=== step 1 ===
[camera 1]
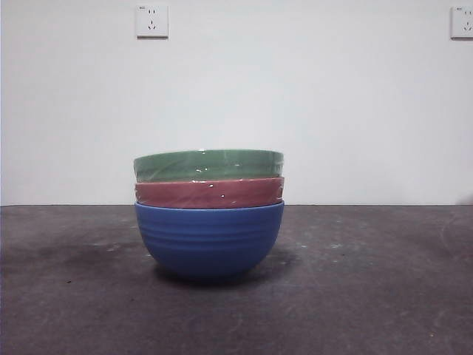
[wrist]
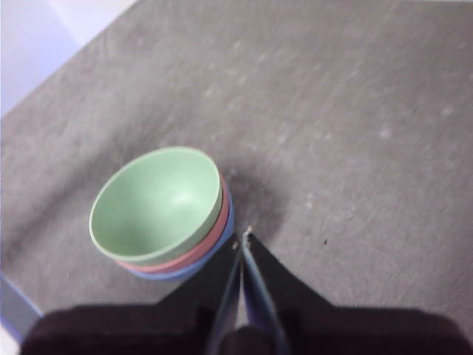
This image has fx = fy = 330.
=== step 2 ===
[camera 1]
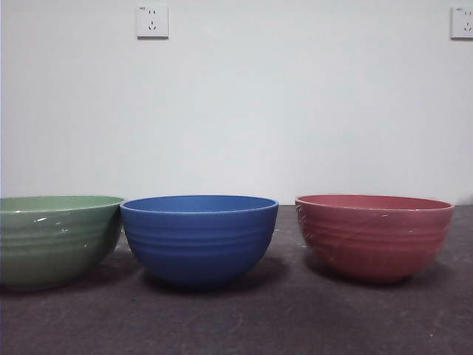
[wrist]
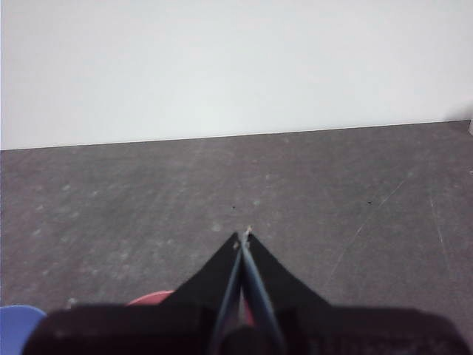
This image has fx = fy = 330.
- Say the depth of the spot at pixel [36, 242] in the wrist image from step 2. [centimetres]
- That's 55.9 cm.
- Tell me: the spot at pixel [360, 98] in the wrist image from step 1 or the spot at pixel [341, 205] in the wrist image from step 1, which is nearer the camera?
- The spot at pixel [341, 205] in the wrist image from step 1 is in front.
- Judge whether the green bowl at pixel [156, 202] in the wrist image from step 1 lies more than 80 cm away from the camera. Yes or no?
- no
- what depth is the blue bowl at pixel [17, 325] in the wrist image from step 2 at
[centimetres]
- Its depth is about 36.8 cm.
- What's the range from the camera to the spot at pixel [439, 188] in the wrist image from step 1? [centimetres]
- Close to 40.2 cm.
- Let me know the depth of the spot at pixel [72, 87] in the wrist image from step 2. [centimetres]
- Depth: 79.6 cm.
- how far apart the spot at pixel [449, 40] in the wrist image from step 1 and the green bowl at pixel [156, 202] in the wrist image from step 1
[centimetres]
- Just about 52.2 cm.
